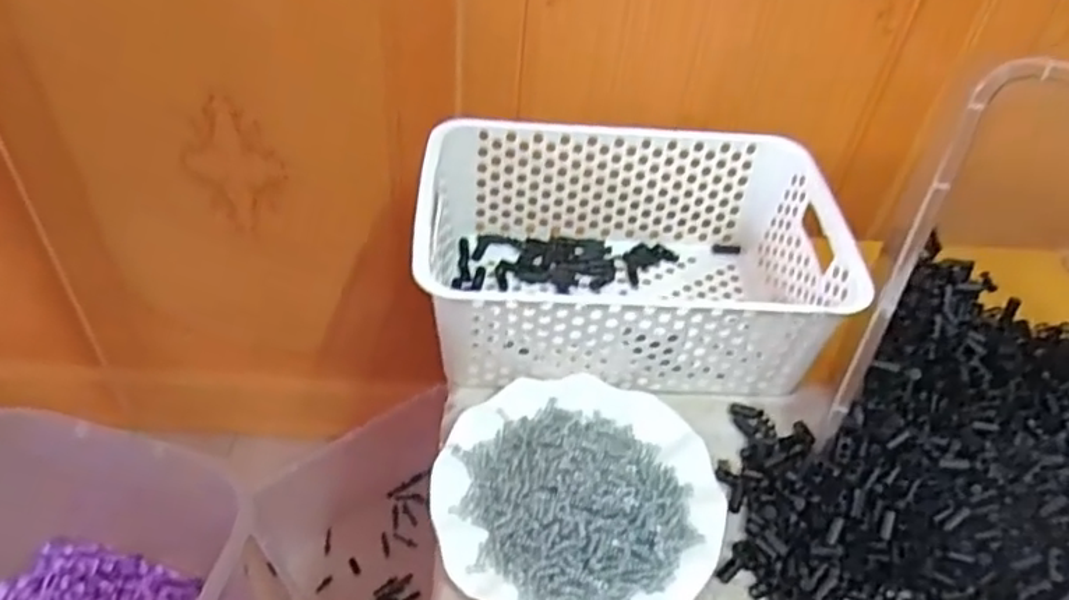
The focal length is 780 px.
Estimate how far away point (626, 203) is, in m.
0.56
